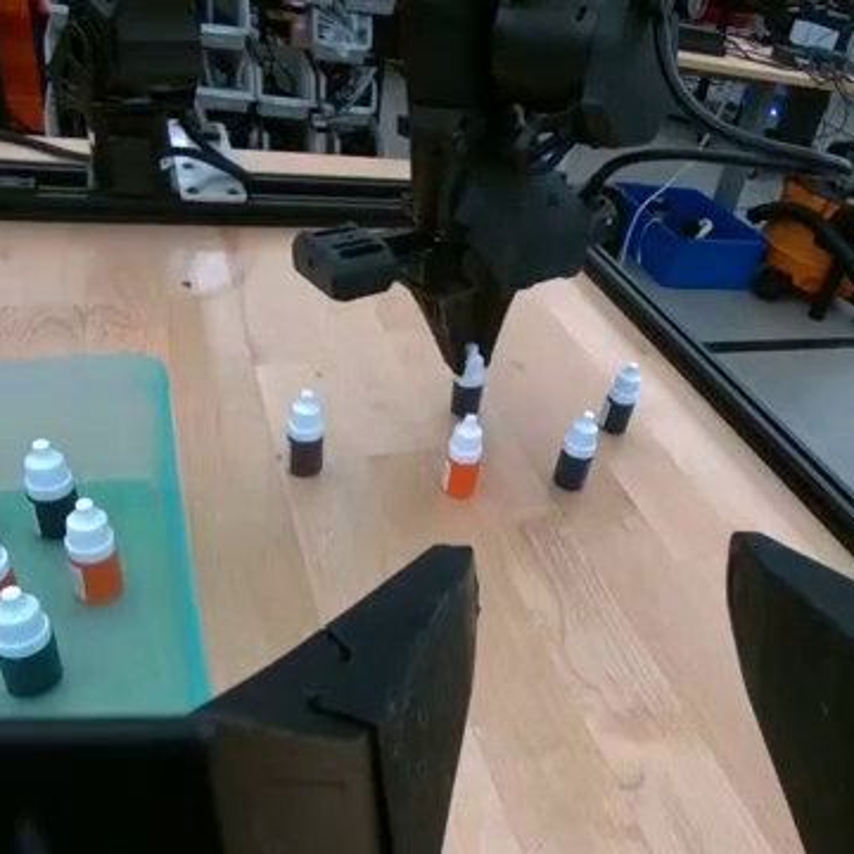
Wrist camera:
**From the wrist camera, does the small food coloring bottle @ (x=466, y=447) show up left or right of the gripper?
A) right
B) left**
B) left

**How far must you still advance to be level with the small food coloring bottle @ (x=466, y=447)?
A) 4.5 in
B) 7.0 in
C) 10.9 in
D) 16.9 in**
C) 10.9 in

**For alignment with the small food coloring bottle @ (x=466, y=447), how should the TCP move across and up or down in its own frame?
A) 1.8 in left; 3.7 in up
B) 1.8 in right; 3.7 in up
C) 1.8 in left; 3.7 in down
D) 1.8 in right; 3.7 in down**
C) 1.8 in left; 3.7 in down

